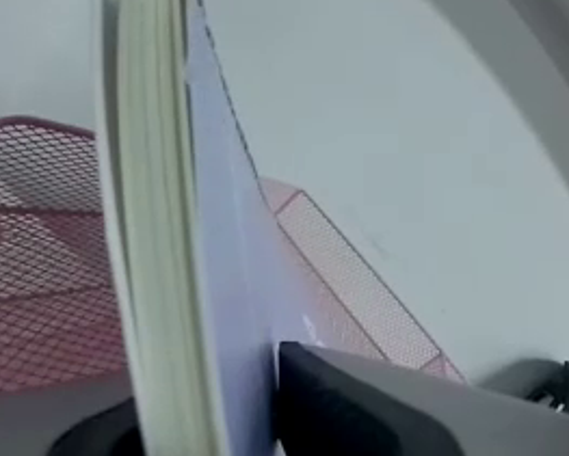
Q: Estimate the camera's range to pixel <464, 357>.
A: ~574 millimetres
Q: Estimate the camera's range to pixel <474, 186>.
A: ~446 millimetres
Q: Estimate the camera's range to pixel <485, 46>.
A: ~368 millimetres
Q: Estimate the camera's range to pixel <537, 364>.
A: ~588 millimetres
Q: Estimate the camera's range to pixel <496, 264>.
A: ~495 millimetres
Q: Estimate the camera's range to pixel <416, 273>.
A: ~504 millimetres
